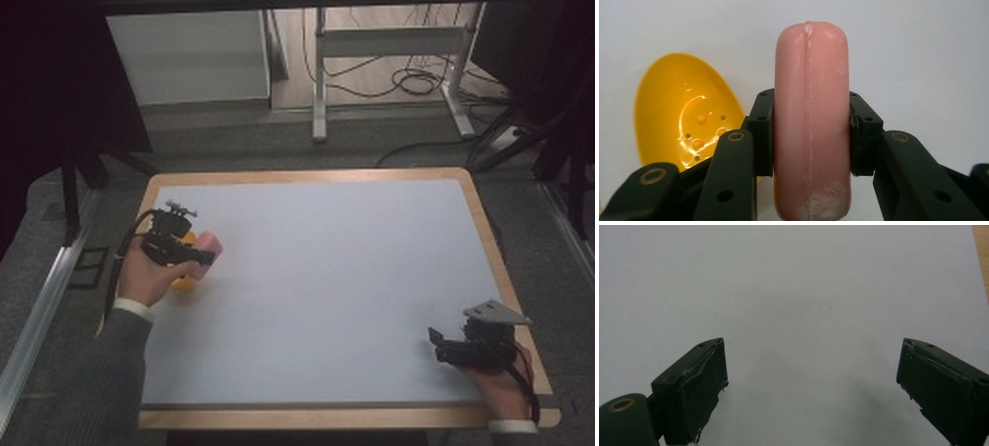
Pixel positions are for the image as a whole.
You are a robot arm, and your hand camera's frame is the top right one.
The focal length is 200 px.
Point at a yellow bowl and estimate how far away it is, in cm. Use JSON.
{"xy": [681, 115], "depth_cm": 16.3}
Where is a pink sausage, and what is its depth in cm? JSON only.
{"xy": [810, 124], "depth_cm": 8.0}
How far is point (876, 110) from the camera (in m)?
0.210
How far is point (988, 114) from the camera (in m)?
0.222
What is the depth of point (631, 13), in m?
0.207
